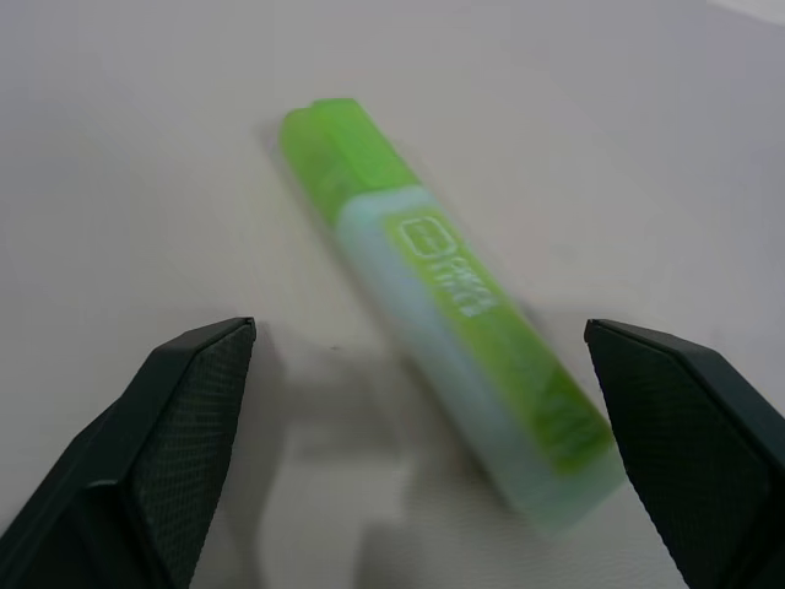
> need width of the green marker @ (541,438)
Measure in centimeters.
Roughly 2.3 cm.
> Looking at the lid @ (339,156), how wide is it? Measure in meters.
Best guess: 0.023 m.
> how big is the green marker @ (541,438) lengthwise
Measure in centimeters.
That's around 11.2 cm.
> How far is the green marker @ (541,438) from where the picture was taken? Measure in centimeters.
It's about 8.7 cm away.
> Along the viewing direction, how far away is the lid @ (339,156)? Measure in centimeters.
About 11.4 cm.
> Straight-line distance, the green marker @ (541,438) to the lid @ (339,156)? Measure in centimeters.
Around 7.6 cm.
